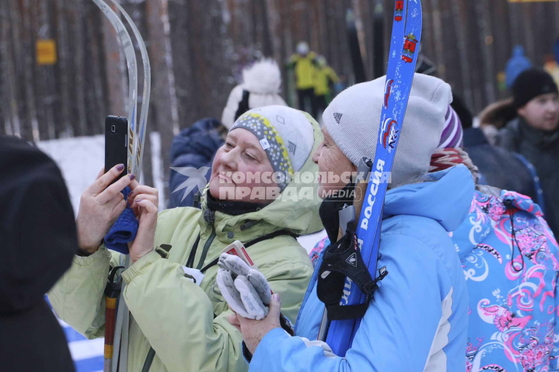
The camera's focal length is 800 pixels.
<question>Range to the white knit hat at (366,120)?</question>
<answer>1.373 metres</answer>
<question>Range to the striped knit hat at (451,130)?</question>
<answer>1.831 metres</answer>
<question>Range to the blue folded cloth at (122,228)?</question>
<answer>1.446 metres</answer>
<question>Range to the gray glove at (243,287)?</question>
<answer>1.289 metres</answer>
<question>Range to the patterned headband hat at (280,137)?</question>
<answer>1.731 metres</answer>
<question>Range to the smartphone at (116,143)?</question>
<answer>1.462 metres</answer>
